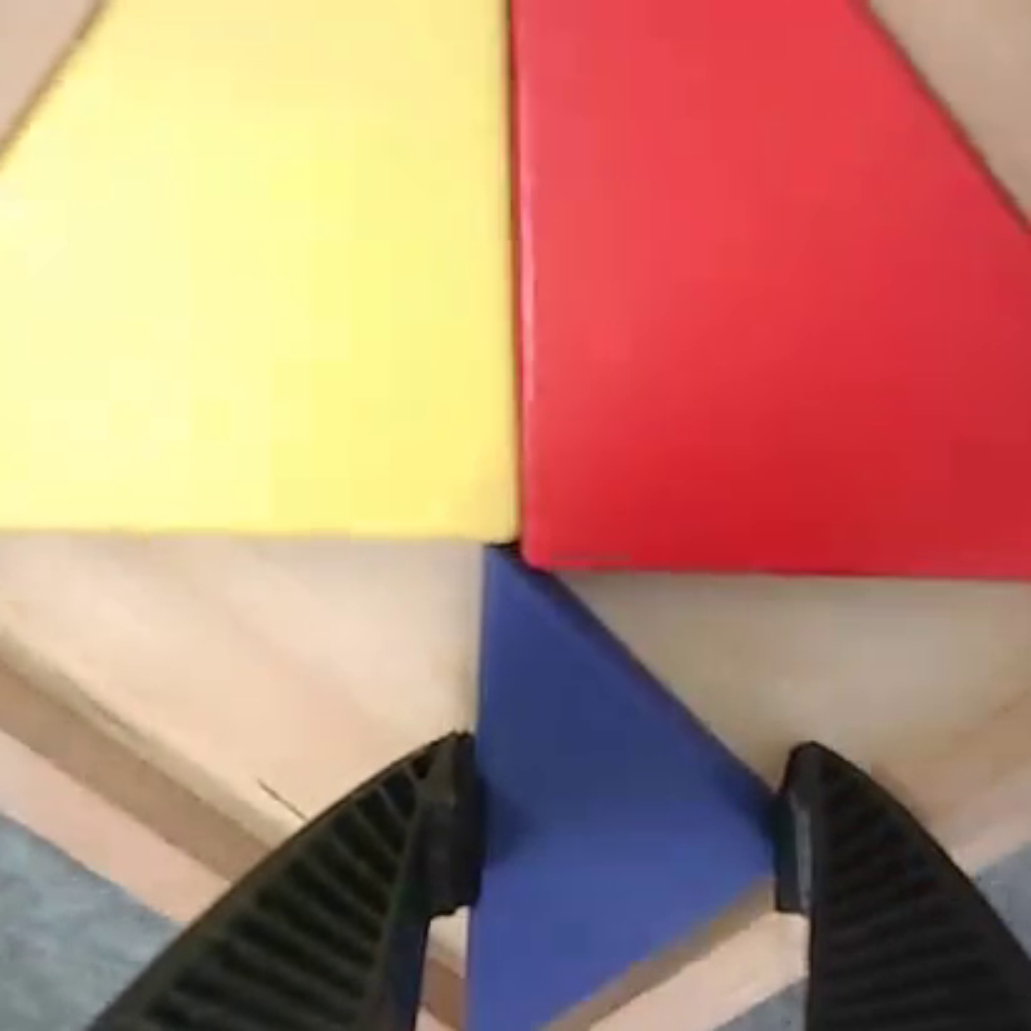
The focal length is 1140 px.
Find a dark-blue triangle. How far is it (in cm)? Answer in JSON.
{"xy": [626, 827], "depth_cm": 12.0}
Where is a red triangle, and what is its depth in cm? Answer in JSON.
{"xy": [809, 356], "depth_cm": 9.9}
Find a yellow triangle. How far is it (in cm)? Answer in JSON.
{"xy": [216, 306], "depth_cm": 10.0}
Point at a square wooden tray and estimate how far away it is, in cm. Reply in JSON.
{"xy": [158, 699], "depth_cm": 12.8}
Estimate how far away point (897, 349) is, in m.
0.099
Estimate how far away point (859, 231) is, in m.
0.094
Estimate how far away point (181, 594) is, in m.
0.121
